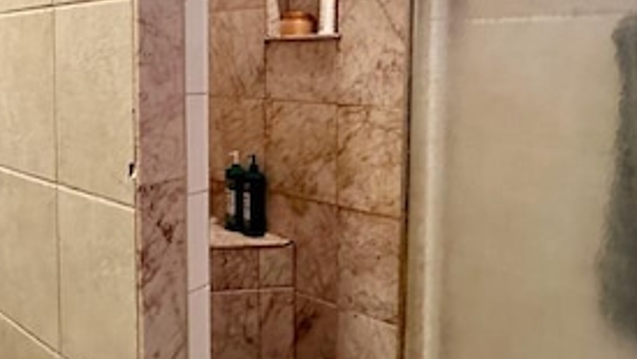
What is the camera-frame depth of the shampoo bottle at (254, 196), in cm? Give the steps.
Edge pixels: (254, 154), (255, 238)
Real size across the line of sight ≈ 28.1 cm
Size in pixels = √((255 − 254)² + (238 − 154)²) = 84 px
Focal length ≈ 610 px
Depth = focal length × real size / size in pixels = 610 × 28.1 / 84 = 204.1 cm
